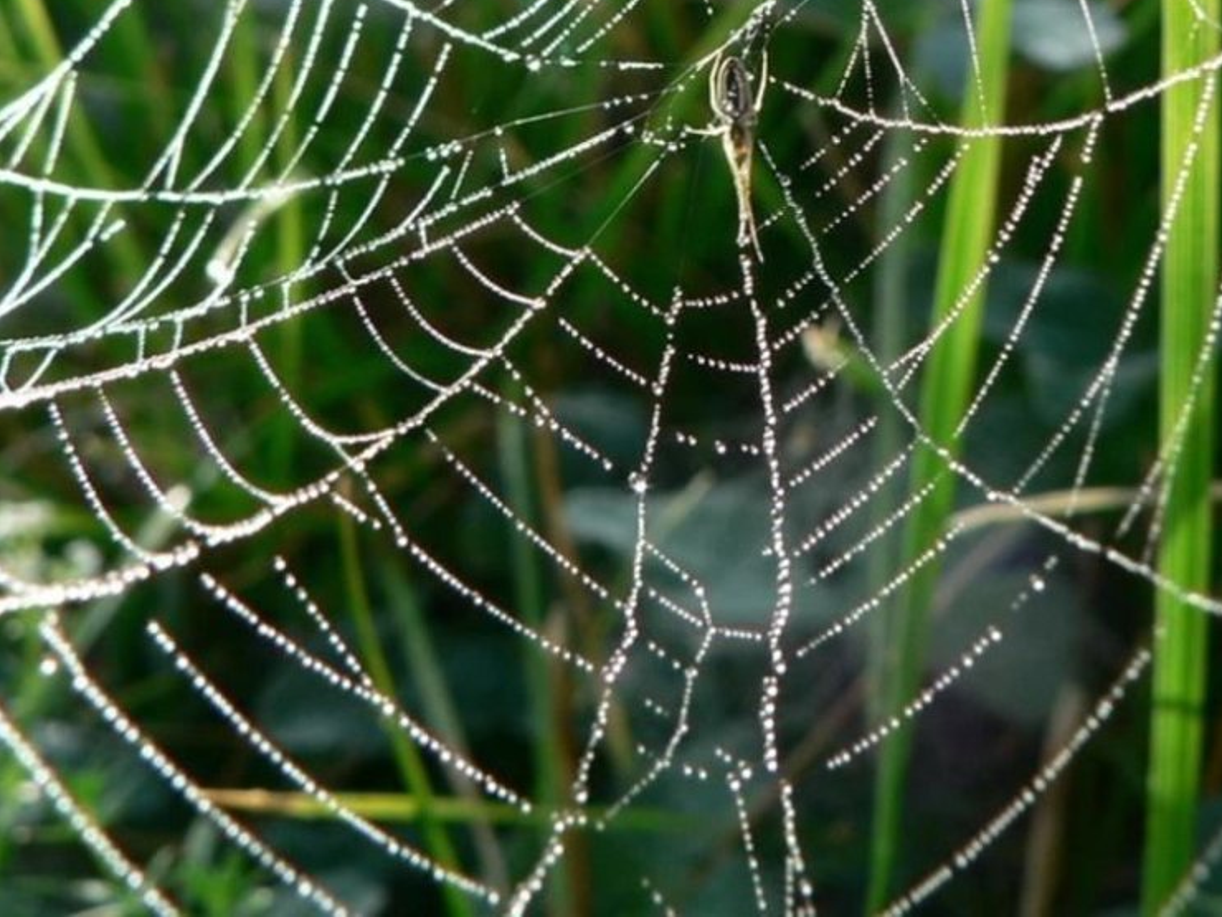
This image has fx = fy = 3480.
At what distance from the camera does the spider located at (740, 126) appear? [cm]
34.4
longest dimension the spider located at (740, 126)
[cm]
2.3
